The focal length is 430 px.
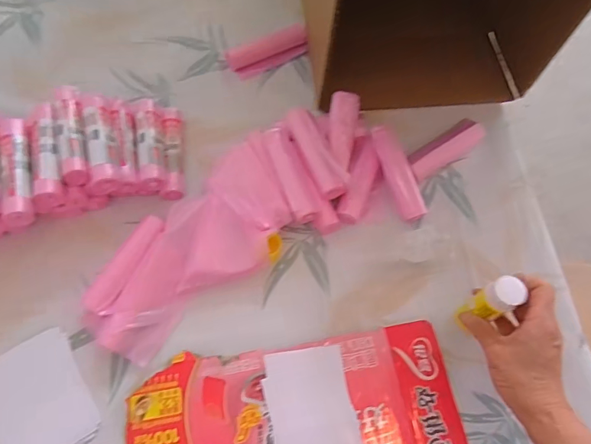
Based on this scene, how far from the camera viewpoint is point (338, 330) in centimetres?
46.2

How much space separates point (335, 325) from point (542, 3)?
456mm

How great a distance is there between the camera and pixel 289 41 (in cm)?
60.1

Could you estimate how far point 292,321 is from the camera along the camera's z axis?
47.0 cm

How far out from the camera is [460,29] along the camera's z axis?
0.602 metres

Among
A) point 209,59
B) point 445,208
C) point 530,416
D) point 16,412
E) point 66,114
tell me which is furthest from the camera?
point 209,59

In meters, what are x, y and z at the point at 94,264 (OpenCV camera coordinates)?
(-0.222, 0.047, 0.477)

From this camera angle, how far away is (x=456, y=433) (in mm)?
422

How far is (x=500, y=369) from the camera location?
37.4 centimetres

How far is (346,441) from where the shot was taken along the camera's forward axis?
0.418 metres

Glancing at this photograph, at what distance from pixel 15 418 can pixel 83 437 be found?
0.066 m

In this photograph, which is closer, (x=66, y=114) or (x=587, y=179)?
(x=66, y=114)

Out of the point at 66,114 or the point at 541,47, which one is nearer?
the point at 66,114

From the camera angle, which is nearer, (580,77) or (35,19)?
(35,19)

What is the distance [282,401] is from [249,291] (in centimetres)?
11.8

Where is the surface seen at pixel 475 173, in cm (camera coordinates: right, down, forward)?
(23.0, -6.1, 55.2)

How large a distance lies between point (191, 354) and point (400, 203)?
286 mm

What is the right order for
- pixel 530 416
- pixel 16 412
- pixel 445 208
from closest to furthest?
pixel 530 416 → pixel 16 412 → pixel 445 208

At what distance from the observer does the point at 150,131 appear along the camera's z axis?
0.508 metres

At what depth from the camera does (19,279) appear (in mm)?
452

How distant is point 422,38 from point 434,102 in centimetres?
9.1

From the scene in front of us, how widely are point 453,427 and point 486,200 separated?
0.264 m

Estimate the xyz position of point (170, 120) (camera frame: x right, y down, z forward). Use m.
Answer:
(-0.156, -0.126, 0.539)
